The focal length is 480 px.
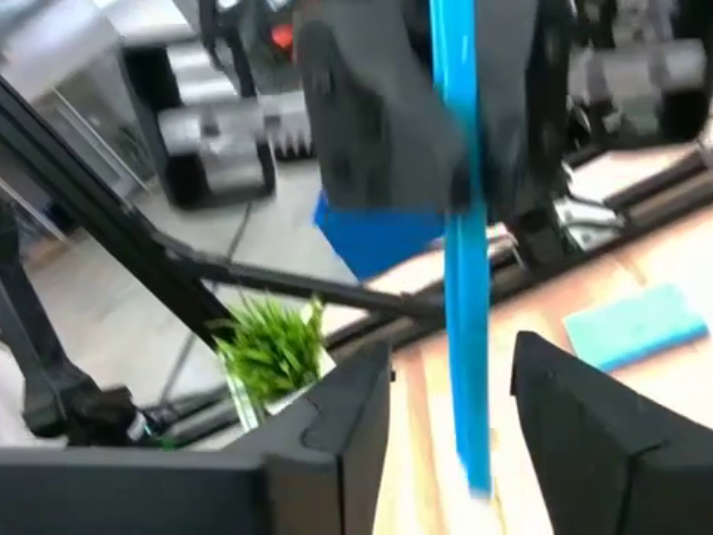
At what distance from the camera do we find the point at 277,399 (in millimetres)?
500

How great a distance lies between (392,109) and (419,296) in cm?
44.9

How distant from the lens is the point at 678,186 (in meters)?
0.48

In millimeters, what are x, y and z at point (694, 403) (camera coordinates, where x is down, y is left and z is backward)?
(102, -253, -333)

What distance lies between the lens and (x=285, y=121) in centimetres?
15.4

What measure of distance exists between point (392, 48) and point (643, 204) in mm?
486

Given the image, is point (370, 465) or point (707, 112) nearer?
point (370, 465)

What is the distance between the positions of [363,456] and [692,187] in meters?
0.55

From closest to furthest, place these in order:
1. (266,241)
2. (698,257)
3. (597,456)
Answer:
(597,456)
(698,257)
(266,241)

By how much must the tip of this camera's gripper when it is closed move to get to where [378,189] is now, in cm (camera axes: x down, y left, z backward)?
(-4.0, 1.5, -2.2)

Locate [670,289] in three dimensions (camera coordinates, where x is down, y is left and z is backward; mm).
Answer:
(19, -279, -398)

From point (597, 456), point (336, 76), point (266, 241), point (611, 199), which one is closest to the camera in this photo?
point (597, 456)

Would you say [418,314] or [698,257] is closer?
[698,257]

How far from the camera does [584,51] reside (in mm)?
145

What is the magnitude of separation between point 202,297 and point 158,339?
9.988ft

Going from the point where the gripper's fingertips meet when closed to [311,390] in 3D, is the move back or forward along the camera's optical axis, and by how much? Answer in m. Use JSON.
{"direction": "back", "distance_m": 0.031}

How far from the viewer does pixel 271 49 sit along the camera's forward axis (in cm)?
15.3

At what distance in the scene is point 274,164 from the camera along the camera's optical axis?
0.577 feet

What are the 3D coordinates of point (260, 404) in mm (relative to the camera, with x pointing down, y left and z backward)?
(155, 106, -550)

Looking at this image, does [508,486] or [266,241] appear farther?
[266,241]

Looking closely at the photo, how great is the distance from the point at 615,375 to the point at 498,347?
4.87 inches

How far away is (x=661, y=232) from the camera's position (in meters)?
0.47

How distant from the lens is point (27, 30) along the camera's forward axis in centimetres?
484.6

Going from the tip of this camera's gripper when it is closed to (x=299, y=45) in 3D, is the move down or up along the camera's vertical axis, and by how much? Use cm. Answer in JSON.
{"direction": "up", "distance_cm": 7.9}

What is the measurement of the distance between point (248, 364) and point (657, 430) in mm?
456

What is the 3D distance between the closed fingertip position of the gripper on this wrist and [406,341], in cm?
46.0

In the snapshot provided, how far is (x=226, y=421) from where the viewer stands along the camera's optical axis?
25.15 inches
